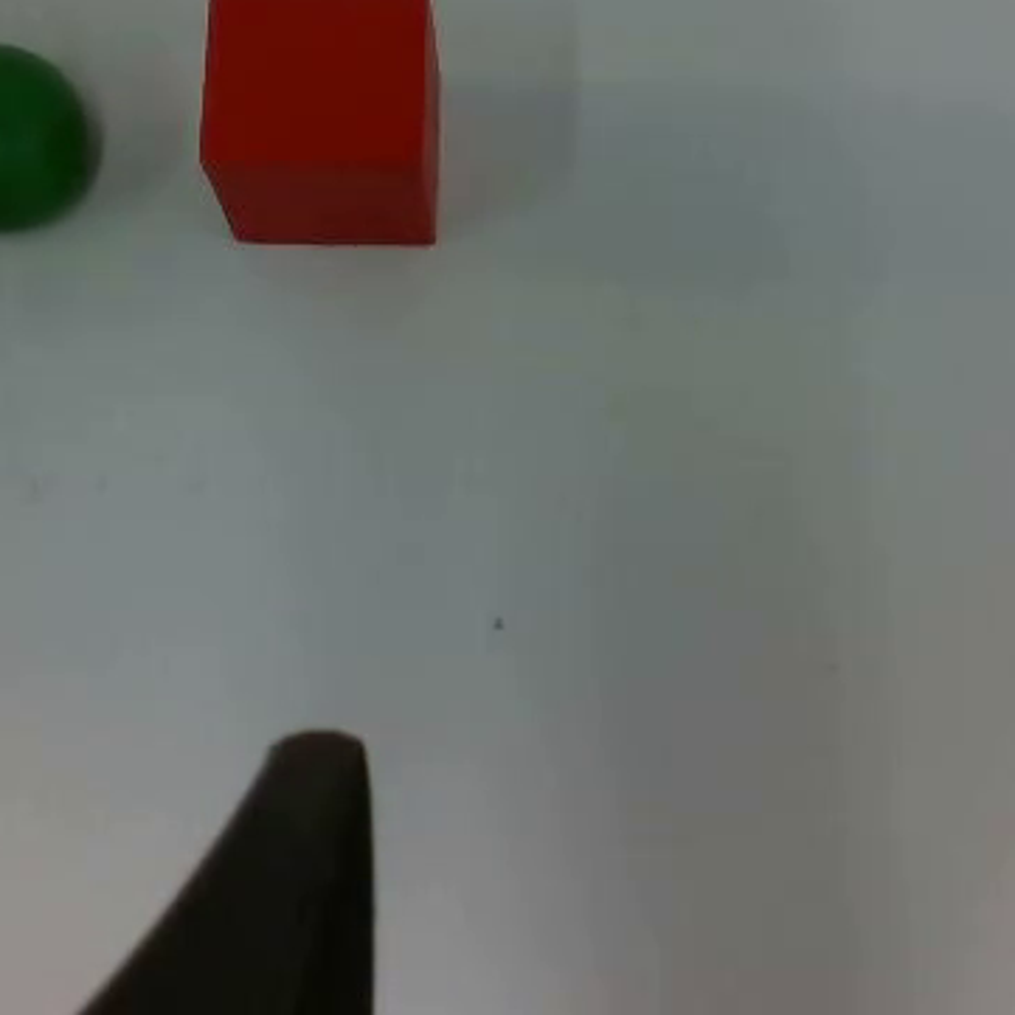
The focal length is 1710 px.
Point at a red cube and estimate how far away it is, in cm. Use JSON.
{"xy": [324, 80], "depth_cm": 36.5}
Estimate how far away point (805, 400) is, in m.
0.39
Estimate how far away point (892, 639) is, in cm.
37.5
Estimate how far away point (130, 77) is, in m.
0.43
